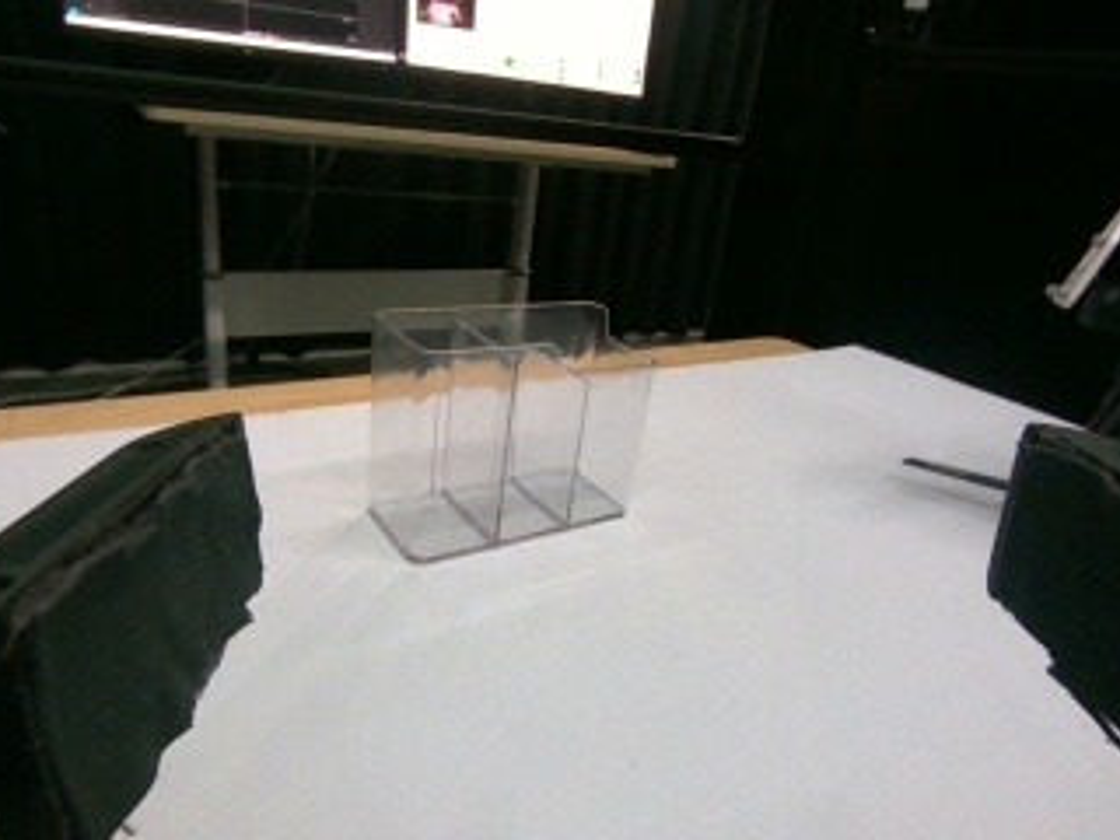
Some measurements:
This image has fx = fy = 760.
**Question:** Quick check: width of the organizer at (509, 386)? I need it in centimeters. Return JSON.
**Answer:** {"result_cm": 13.3}

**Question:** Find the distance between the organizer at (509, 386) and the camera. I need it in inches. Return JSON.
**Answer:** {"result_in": 13.1}

